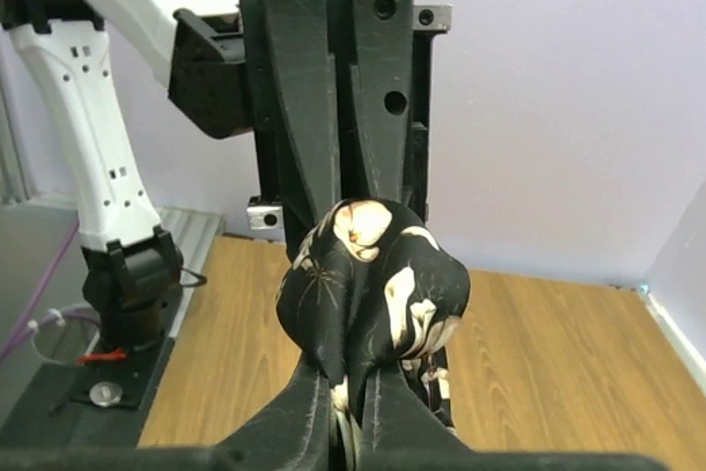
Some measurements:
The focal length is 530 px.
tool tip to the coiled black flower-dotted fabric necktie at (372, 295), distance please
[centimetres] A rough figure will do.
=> 3 cm
